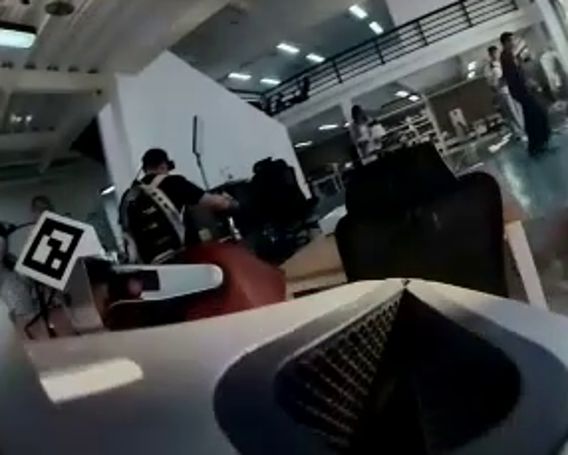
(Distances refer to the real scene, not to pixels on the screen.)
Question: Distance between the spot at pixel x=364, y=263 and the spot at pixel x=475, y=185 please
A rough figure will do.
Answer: About 412 millimetres

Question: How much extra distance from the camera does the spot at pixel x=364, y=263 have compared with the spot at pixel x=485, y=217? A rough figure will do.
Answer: About 268 millimetres

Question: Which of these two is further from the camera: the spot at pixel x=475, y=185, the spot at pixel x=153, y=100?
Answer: The spot at pixel x=153, y=100

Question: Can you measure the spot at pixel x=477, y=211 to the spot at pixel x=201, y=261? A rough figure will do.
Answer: About 663 millimetres

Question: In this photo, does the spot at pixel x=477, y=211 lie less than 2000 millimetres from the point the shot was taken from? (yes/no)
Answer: Yes

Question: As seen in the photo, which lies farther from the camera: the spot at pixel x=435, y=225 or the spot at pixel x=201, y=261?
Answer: The spot at pixel x=435, y=225

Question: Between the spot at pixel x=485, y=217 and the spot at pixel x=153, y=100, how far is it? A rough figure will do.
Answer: About 4036 millimetres

